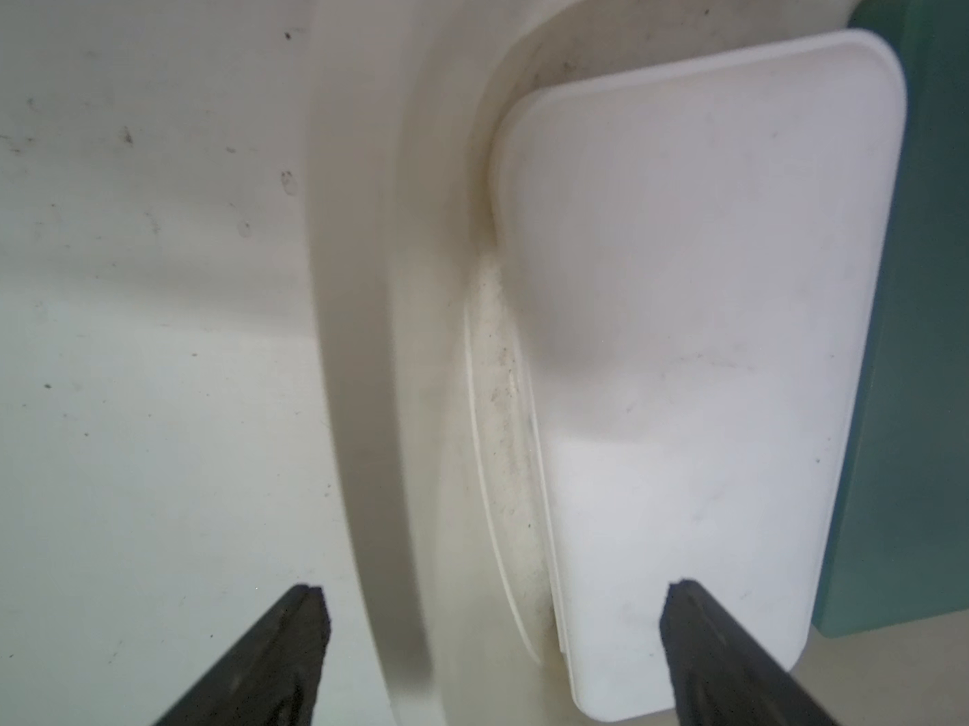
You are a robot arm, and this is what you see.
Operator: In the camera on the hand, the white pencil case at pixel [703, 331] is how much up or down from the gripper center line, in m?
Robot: Up 0.039 meters
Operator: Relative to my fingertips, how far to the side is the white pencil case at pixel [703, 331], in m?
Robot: Right 0.050 meters
